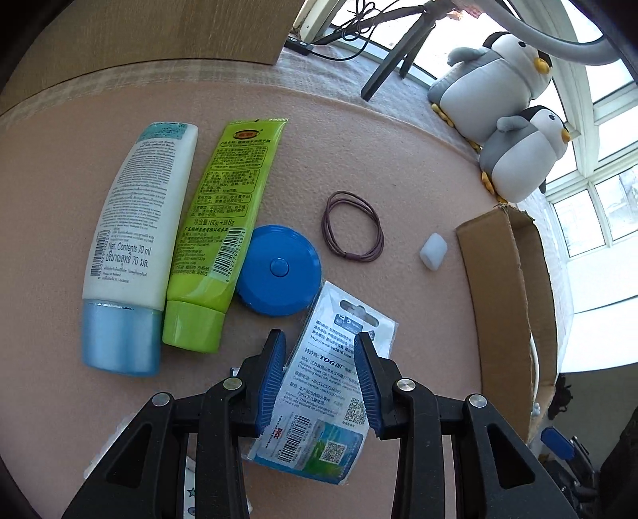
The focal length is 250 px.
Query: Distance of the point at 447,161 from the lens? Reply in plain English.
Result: The depth is 29.1 cm.
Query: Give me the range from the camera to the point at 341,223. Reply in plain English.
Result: Around 17.6 cm.
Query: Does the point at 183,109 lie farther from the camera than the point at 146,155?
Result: Yes.
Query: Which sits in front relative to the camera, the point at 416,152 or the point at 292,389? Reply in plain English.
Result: The point at 292,389 is the nearer one.
